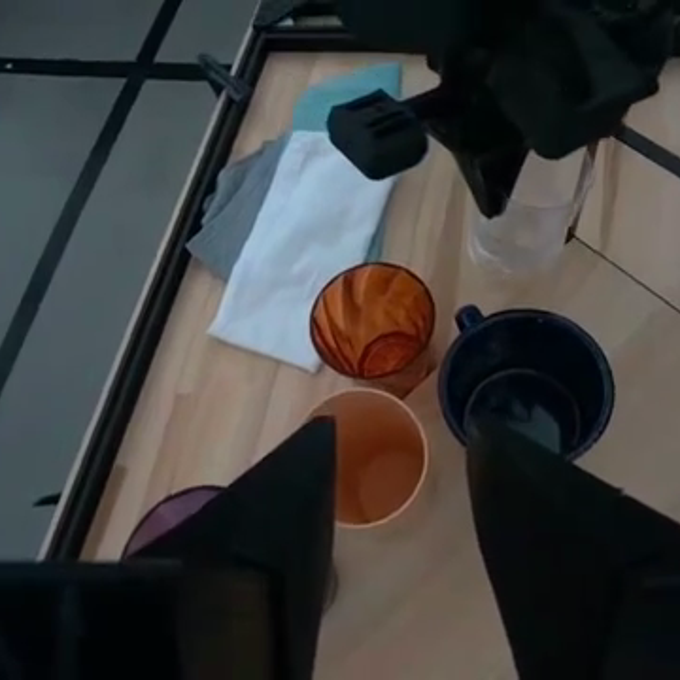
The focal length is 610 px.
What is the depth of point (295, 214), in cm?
58.5
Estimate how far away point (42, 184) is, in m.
1.964
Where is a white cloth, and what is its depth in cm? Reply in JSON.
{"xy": [322, 208], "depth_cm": 58.1}
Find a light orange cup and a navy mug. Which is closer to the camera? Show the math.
Light orange cup: pixel (380, 433), depth ≈ 38.5 cm
Navy mug: pixel (527, 376), depth ≈ 42.4 cm
Comparison: 38.5 < 42.4
Closer: light orange cup
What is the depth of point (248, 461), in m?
0.529
